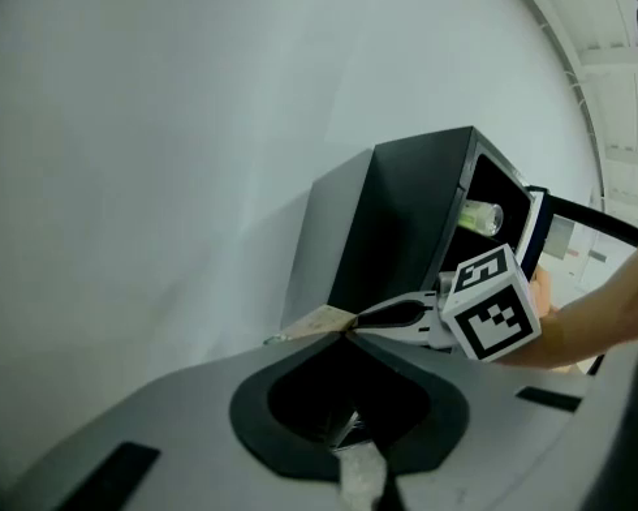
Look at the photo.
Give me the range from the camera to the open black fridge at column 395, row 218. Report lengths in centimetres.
roughly 42.2cm
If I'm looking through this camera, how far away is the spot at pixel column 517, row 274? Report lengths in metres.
roughly 0.107m
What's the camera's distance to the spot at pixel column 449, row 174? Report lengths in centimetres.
roughly 28.0cm
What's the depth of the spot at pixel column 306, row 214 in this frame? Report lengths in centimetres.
roughly 58.3cm
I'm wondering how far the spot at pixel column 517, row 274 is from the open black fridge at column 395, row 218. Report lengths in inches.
roughly 13.1in
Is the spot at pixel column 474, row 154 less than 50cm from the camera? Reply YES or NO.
YES
